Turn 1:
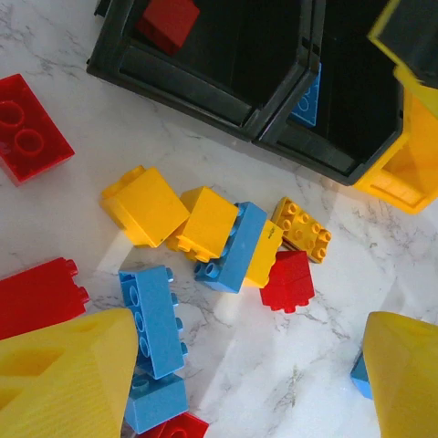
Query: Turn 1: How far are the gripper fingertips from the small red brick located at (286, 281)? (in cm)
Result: 18.0 centimeters
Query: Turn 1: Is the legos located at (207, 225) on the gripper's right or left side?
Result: left
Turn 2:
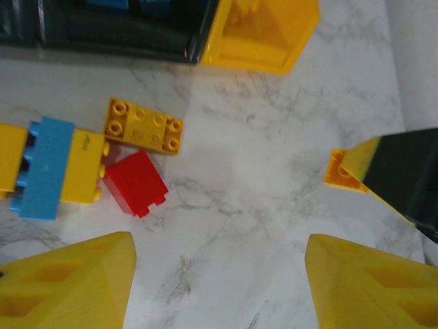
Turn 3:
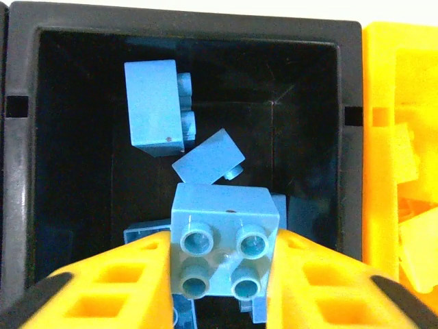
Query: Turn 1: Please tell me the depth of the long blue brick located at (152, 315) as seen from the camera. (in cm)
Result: 20.6 centimeters
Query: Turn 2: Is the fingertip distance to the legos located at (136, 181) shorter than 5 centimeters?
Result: no
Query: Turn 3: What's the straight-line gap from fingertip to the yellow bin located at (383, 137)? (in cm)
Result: 6.9 centimeters
